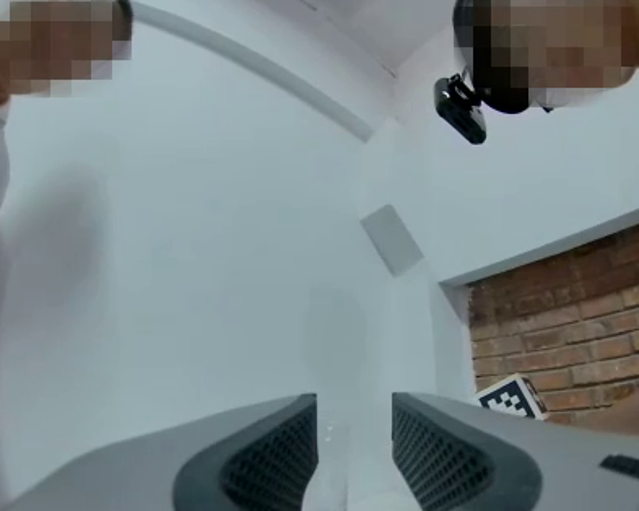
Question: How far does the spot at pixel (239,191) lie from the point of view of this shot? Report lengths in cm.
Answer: approx. 66.3 centimetres

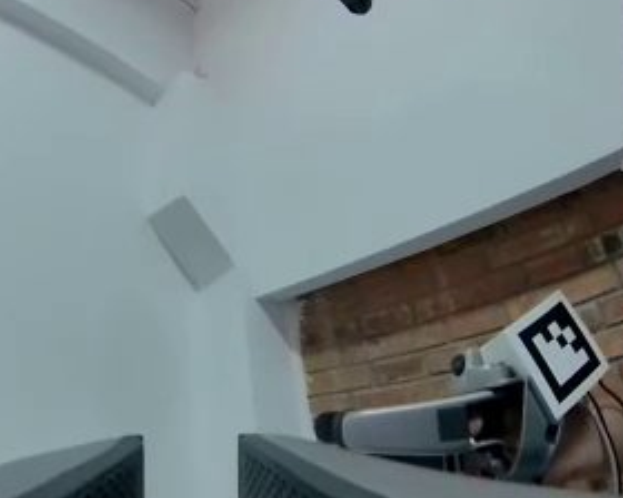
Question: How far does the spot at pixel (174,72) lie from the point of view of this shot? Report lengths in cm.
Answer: approx. 109.8 centimetres

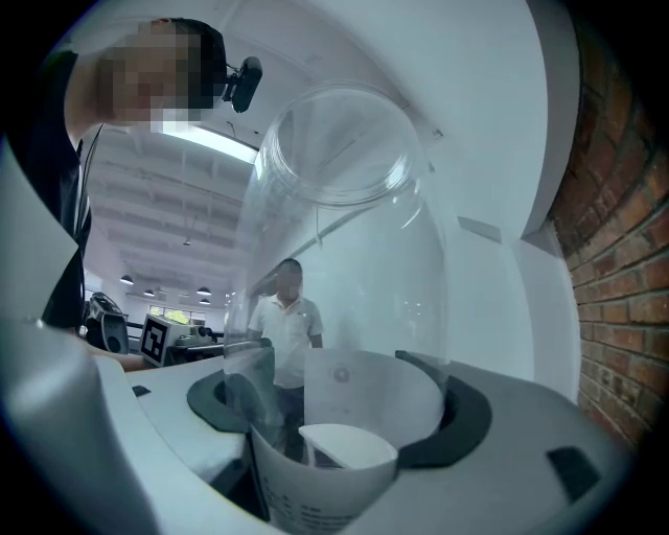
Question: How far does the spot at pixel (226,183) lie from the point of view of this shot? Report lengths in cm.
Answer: approx. 236.1 centimetres

